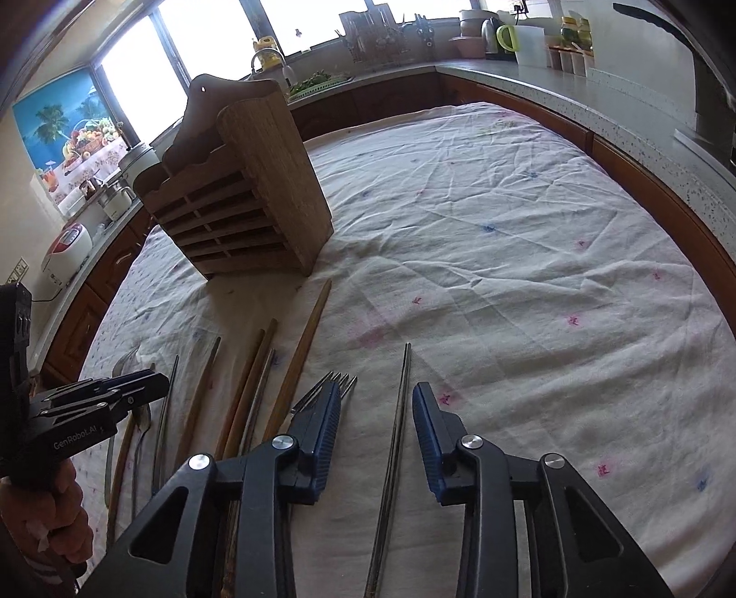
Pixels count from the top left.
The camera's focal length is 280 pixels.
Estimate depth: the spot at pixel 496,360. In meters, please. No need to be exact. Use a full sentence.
In this image, the depth of the spot at pixel 496,360 is roughly 0.13 m.
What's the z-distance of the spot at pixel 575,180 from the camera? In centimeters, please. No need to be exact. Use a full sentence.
The spot at pixel 575,180 sits 19 cm from the camera.
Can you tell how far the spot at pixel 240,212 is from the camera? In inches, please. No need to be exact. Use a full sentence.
Measured from the camera, the spot at pixel 240,212 is 7 in away.
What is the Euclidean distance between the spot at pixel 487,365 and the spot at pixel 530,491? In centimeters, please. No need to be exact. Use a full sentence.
A string stretched from the spot at pixel 487,365 to the spot at pixel 530,491 would measure 7 cm.
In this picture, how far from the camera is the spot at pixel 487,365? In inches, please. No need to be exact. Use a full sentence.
The range from the camera to the spot at pixel 487,365 is 5 in.
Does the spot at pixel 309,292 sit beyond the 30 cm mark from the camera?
no
